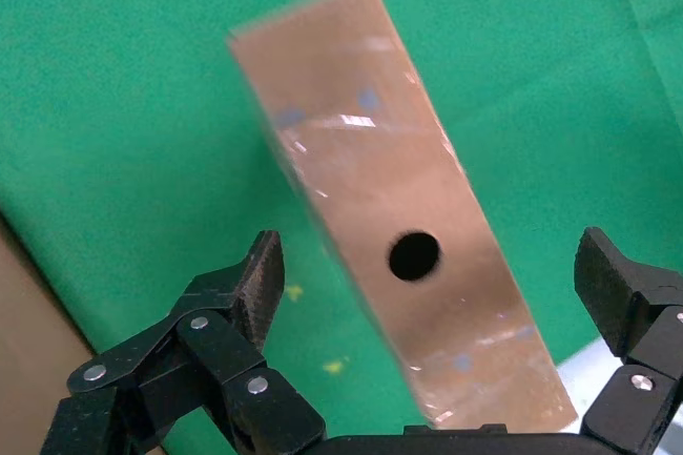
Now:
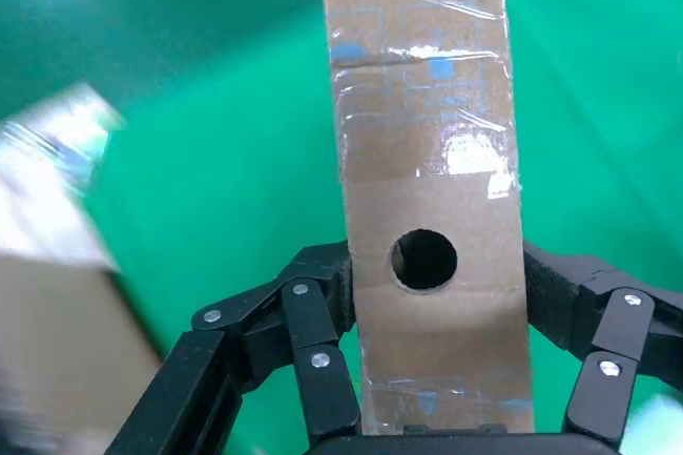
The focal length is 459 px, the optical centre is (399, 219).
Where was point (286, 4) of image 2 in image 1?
out of view
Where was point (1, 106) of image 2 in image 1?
out of view
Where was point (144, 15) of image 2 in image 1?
out of view
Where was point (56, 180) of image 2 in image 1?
out of view
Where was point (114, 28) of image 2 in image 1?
out of view
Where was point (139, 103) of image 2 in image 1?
out of view
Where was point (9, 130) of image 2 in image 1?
out of view
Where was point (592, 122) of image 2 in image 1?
out of view
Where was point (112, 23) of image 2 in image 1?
out of view
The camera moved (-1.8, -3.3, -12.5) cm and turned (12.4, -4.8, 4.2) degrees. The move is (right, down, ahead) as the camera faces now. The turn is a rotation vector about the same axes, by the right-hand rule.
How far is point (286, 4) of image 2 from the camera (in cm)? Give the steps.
Same point in image 1: out of view, so can't triangulate
Depth by eye ≈ 53.1 cm
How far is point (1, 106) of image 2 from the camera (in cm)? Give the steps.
Same point in image 1: out of view, so can't triangulate
Depth by eye ≈ 46.4 cm
